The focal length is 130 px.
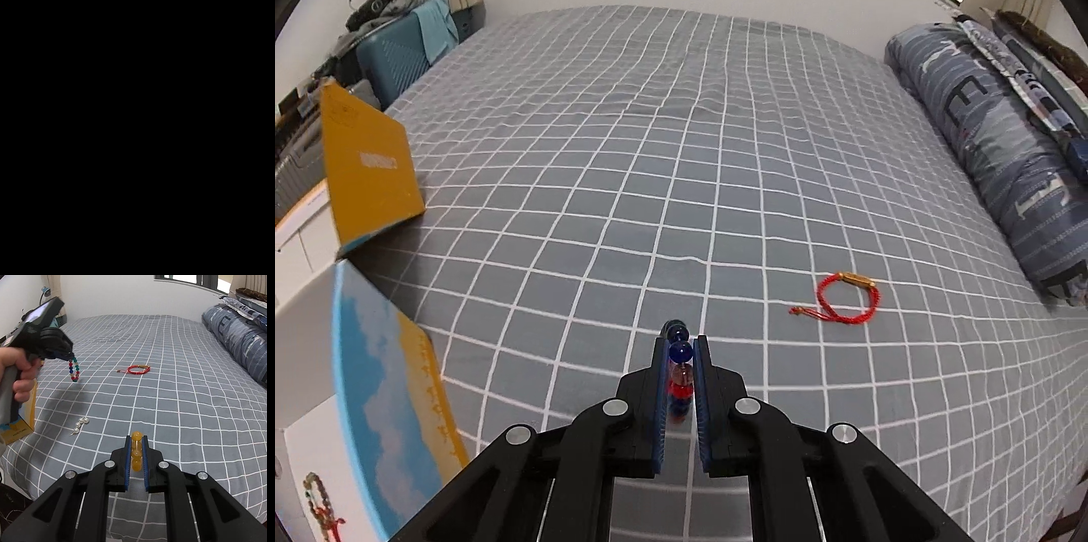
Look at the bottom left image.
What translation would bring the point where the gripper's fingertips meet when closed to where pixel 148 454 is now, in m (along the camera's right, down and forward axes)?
(0.005, -0.004, -0.044)

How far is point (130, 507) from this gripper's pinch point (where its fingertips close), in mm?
109

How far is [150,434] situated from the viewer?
0.759 feet

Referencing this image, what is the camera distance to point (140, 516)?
0.436ft

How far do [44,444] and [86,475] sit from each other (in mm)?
217

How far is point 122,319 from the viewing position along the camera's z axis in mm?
884

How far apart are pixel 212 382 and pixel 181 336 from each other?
519 millimetres

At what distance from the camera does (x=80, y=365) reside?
0.426 meters

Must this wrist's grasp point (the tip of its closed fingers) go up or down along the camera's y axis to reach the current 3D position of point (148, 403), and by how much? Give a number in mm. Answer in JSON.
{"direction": "up", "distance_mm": 48}

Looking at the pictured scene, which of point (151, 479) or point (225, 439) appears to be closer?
point (151, 479)

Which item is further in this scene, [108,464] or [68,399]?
[68,399]

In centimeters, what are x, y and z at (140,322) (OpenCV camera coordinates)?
(5.2, -68.3, 83.3)

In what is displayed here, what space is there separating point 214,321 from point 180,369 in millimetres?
687

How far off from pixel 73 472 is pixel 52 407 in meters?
0.284

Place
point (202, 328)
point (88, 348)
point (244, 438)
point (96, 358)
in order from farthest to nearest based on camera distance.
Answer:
point (202, 328), point (88, 348), point (96, 358), point (244, 438)

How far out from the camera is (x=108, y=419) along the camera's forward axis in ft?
0.836

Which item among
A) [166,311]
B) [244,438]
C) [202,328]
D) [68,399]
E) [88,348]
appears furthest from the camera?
[166,311]

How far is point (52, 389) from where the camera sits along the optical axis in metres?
0.331

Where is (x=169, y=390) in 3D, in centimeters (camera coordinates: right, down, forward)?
(9.1, -4.6, 31.1)

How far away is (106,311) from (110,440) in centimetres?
126.1

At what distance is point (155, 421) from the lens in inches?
9.81

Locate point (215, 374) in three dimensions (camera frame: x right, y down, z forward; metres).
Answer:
(0.294, -0.124, 0.373)

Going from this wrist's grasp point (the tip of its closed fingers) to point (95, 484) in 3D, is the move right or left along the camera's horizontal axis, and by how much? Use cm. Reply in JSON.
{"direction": "left", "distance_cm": 2.6}

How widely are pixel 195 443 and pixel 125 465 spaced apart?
7.36 inches

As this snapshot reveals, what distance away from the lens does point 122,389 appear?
0.314m

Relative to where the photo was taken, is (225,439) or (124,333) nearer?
(225,439)

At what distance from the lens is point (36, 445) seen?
20.8cm
